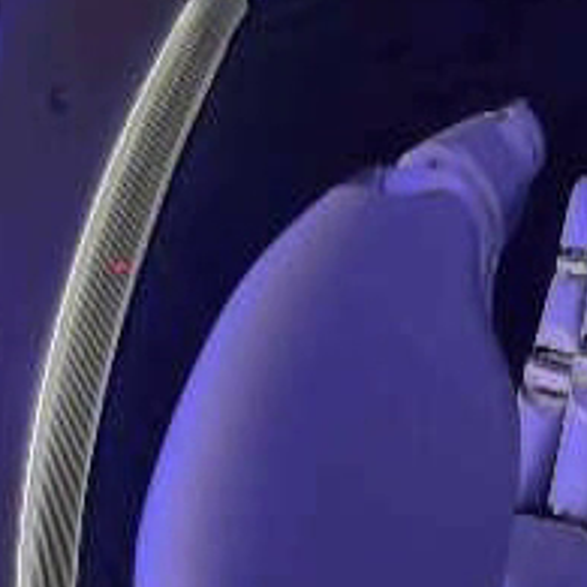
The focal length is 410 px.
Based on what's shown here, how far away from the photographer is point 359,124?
90.8 centimetres

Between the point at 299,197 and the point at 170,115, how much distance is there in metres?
0.700

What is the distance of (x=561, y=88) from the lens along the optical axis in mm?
592

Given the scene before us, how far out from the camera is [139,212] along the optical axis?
4.337 ft

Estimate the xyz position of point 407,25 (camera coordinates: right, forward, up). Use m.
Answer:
(0.250, 0.916, 0.540)

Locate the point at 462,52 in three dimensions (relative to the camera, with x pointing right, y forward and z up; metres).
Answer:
(0.338, 0.775, 0.426)

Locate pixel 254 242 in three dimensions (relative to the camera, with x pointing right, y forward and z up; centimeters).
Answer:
(-9.6, 101.7, 9.7)

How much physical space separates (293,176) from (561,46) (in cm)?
65.2

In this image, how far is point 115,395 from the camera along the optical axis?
124.8 centimetres

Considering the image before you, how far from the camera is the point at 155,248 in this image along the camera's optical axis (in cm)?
132.9

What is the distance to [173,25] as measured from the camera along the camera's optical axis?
1445 mm

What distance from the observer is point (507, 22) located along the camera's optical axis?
717mm

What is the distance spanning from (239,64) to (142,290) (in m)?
0.684

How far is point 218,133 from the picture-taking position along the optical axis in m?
1.317

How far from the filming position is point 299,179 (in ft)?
3.219

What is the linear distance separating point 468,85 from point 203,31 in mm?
1127

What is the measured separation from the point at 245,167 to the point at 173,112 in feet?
1.449

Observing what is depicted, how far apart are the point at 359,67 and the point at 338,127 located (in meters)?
0.152
